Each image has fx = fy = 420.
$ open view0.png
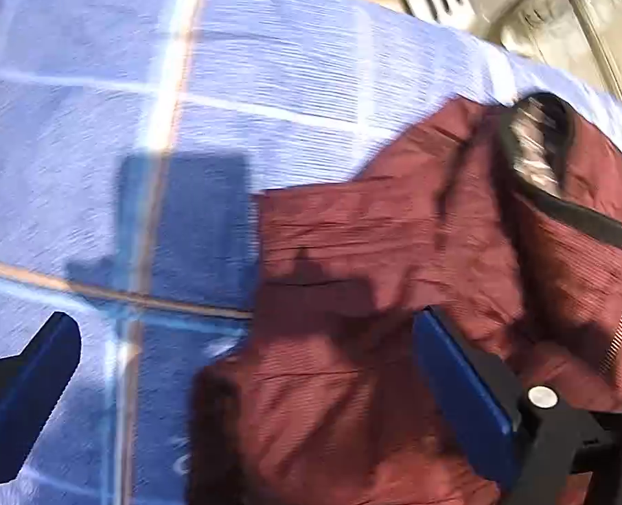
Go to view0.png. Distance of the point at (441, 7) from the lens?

90.0 cm

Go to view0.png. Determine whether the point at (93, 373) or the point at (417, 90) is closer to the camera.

the point at (93, 373)

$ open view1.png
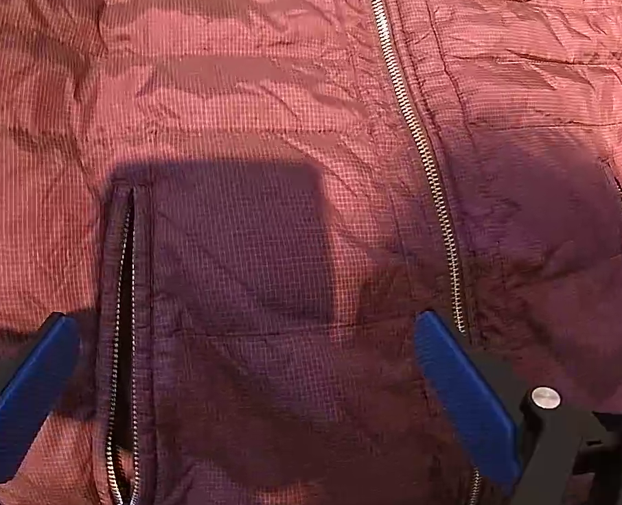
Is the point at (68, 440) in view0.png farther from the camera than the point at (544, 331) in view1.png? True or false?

true

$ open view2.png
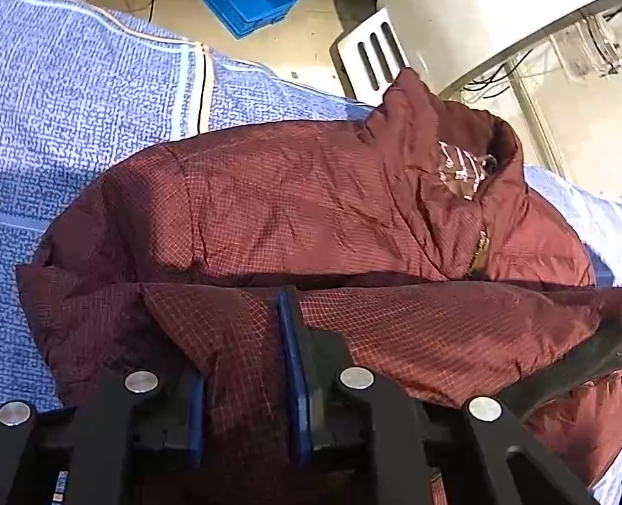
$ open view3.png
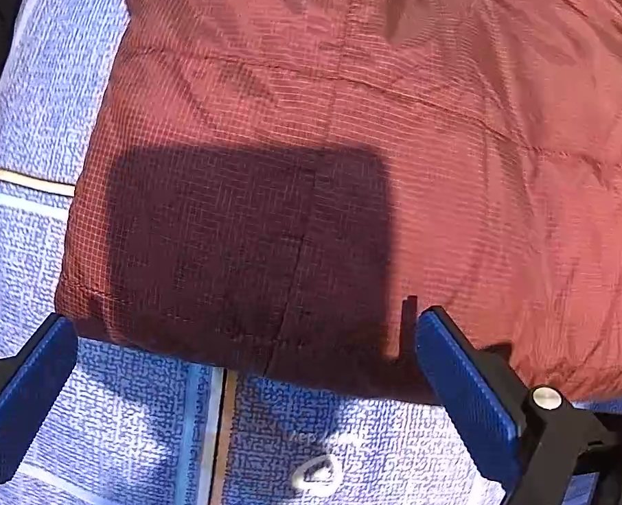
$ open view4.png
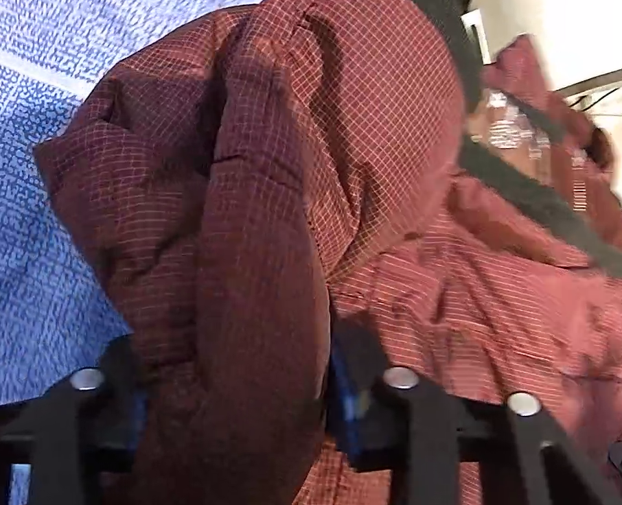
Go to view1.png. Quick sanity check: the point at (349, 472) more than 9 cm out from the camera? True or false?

true

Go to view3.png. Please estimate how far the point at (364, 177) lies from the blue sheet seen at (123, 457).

18.0 cm

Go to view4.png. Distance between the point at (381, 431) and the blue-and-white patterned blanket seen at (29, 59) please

18.8 cm

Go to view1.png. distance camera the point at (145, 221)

16.0 cm

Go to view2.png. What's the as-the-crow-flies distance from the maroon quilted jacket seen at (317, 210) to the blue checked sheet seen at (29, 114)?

16.6 cm

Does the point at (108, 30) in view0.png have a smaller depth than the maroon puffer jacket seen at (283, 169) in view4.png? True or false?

false

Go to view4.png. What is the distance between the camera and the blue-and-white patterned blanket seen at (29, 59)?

13.9 cm

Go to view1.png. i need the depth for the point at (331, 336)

17.5 cm

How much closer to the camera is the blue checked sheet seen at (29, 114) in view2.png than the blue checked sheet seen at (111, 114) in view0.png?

8.6 cm

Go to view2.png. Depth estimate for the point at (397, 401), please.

8.1 cm

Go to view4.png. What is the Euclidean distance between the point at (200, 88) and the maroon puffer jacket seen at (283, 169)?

3.7 cm

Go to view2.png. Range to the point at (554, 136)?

109.4 cm

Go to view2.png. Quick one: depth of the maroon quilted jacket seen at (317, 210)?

22.4 cm

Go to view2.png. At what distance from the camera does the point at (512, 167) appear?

31.2 cm

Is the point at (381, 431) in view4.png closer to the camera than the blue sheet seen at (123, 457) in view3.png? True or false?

true

